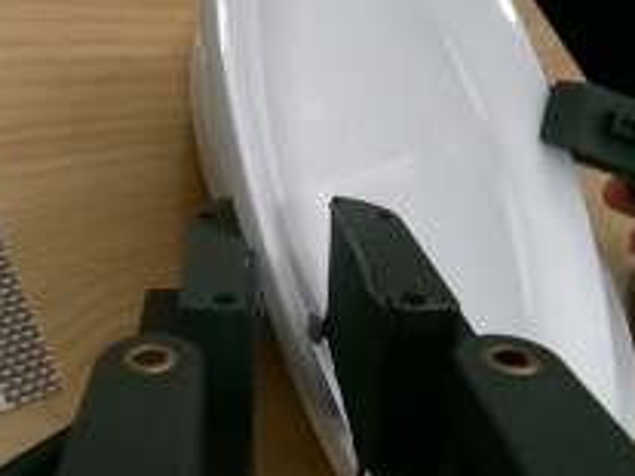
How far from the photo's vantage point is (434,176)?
200mm

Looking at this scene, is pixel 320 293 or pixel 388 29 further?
pixel 388 29

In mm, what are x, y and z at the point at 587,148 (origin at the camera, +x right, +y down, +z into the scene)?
(95, -32, 250)

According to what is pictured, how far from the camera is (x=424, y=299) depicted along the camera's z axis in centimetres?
7.6

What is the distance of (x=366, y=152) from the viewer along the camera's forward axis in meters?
0.173

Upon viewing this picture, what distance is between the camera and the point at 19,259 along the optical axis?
135mm

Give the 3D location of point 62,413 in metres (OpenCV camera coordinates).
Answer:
(-0.051, 0.035, 0.128)

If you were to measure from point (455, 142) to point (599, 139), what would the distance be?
6.8 cm

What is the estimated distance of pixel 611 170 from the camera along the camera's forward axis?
0.872 feet

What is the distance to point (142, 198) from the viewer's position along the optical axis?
16.7cm

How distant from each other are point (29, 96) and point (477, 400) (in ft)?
0.435

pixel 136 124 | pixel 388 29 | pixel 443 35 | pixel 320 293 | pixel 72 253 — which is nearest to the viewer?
pixel 320 293

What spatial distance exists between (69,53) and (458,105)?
124mm

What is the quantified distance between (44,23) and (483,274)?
143 mm

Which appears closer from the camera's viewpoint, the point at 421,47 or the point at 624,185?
the point at 421,47

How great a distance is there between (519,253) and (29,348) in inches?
6.22

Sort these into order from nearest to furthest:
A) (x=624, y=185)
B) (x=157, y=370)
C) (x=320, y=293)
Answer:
1. (x=157, y=370)
2. (x=320, y=293)
3. (x=624, y=185)

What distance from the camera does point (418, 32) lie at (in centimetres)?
21.7

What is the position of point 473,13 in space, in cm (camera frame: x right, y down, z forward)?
(5.6, -8.1, 24.7)

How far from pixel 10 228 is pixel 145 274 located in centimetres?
3.4

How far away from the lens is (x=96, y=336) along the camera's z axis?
140 mm

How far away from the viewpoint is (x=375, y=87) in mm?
186

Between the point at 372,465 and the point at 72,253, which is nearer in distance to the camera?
the point at 372,465
